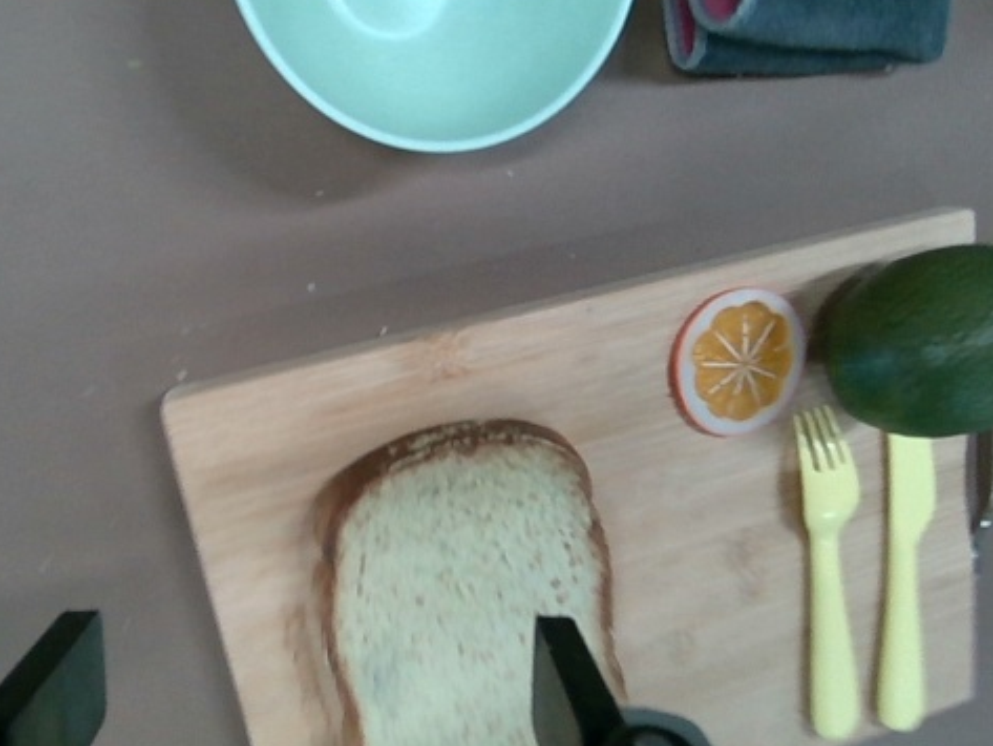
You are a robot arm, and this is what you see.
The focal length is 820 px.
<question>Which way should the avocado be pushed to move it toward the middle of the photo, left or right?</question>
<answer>left</answer>
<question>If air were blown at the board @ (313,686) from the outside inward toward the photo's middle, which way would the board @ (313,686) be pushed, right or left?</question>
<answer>right</answer>
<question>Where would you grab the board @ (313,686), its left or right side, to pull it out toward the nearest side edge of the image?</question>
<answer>left</answer>
